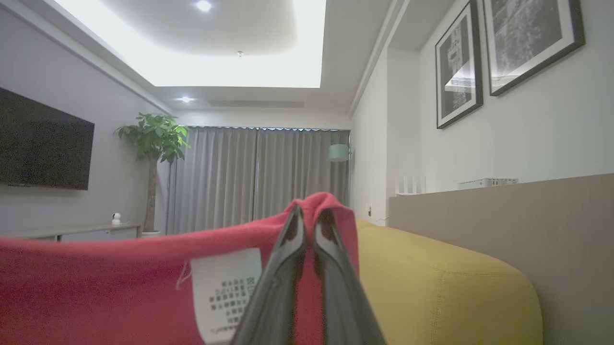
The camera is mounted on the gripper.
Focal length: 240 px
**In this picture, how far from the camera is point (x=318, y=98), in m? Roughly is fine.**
3.4

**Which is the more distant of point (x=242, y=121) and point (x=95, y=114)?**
point (x=242, y=121)

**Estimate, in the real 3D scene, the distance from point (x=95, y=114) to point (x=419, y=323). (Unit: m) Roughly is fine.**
3.5

